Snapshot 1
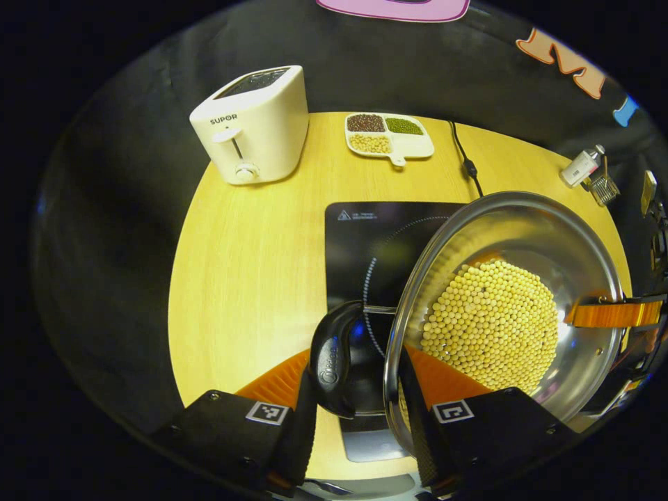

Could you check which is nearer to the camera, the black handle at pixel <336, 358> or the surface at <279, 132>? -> black handle at pixel <336, 358>
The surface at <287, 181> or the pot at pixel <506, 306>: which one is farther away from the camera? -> surface at <287, 181>
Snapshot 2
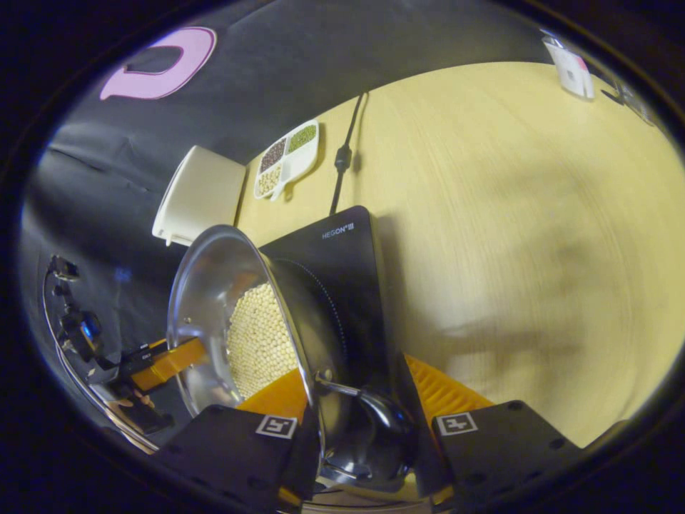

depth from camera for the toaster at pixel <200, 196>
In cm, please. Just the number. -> 37.5
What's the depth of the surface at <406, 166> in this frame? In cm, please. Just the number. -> 24.0
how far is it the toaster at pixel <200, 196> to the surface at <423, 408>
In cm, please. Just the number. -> 48.4
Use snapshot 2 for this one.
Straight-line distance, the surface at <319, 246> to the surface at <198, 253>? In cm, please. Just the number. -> 14.9
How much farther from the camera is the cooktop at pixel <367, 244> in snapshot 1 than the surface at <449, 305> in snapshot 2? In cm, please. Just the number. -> 4.5
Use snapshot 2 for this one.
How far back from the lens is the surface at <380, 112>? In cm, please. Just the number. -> 28.8
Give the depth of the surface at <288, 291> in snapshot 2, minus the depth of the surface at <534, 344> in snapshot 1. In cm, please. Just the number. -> -2.4
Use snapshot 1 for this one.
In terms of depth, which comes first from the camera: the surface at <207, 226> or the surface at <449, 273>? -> surface at <449, 273>
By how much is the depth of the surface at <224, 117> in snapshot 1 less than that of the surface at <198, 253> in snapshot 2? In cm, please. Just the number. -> 4.8
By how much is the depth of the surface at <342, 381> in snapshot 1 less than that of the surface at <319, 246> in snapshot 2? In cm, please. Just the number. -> 10.8
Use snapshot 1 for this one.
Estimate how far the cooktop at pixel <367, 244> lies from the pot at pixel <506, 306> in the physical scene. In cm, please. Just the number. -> 16.6
